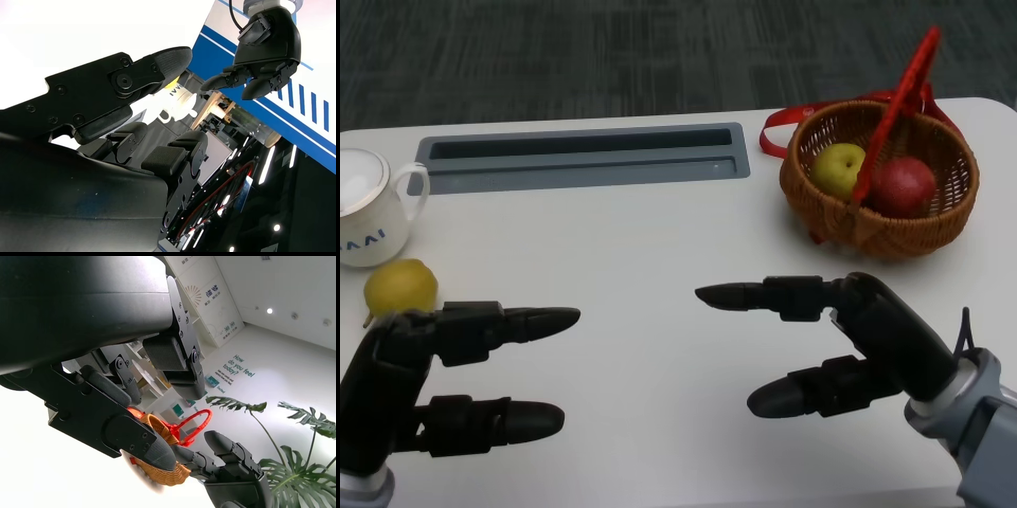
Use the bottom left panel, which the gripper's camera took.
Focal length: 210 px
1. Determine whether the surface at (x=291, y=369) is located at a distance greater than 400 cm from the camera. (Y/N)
N
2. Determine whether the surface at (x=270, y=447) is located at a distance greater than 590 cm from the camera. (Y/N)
N
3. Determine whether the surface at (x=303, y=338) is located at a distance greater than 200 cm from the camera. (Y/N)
Y
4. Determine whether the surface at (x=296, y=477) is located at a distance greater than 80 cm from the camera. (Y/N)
Y
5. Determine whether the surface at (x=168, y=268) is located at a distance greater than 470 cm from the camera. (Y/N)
N
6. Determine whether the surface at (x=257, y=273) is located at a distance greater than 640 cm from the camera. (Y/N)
N
